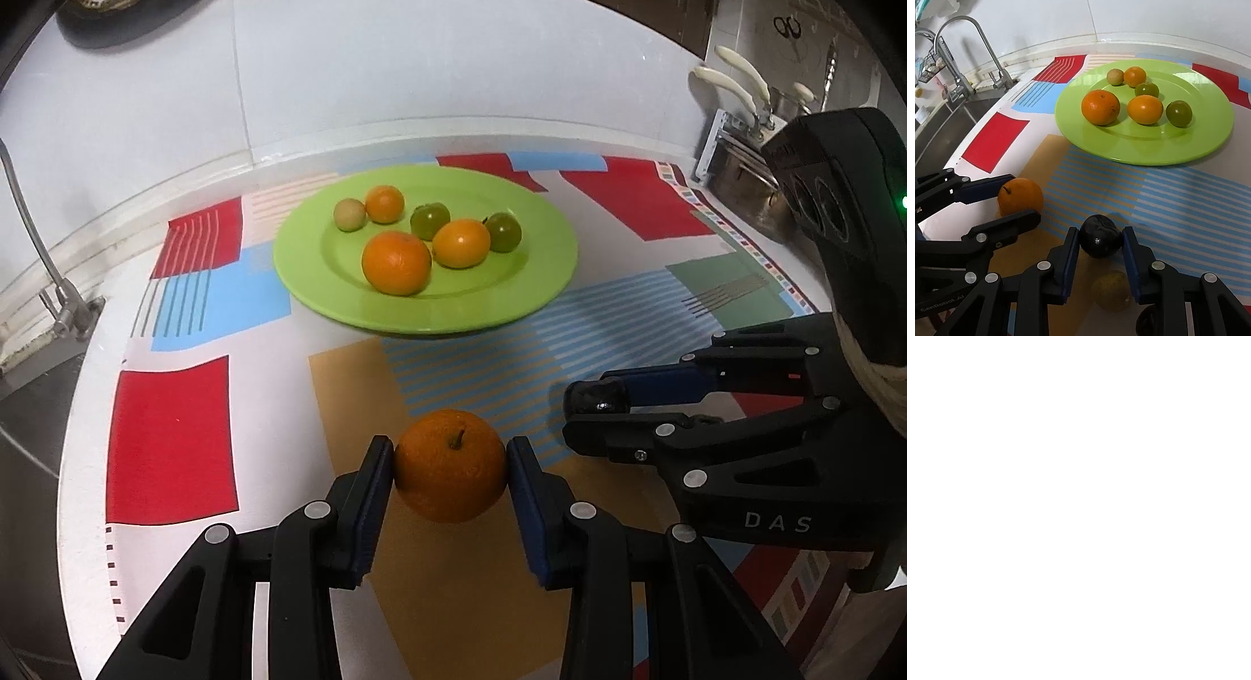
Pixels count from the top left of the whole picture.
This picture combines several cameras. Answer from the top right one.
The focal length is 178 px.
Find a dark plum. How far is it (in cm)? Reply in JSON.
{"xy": [1101, 239], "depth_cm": 10.5}
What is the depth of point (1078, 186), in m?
0.161
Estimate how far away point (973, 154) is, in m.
0.214
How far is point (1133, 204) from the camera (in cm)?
14.2
